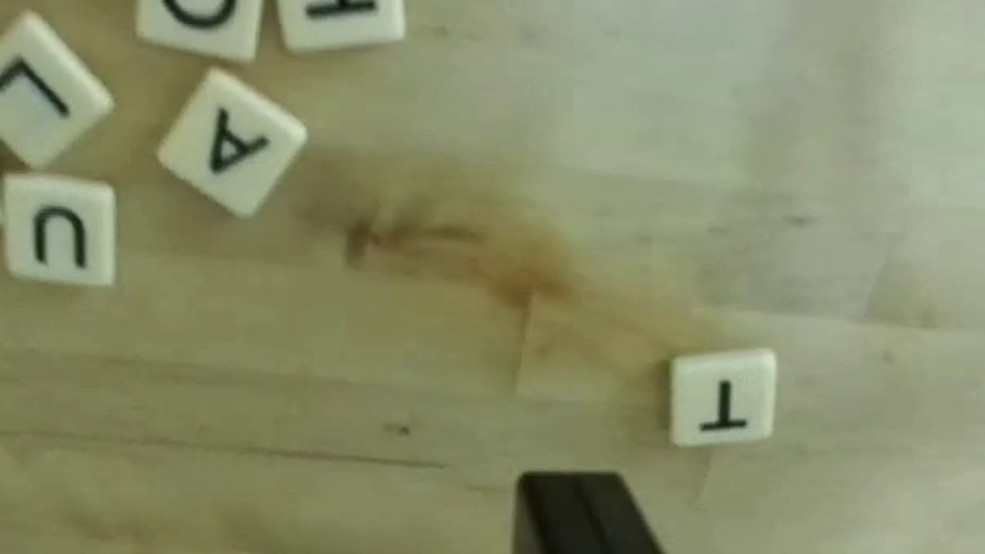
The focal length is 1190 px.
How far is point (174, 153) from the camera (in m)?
0.199
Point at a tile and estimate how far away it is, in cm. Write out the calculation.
Pixel: (234, 143)
Edges: (183, 111), (282, 177)
Size in the image = √((282 − 183)² + (177 − 111)²) = 119 px
Actual size ≈ 1.9 cm
Distance = focal length × actual size ÷ size in the image = 1190 × 1.9 ÷ 119 = 19.0 cm
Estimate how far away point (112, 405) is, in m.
0.234
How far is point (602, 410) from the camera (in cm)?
23.0
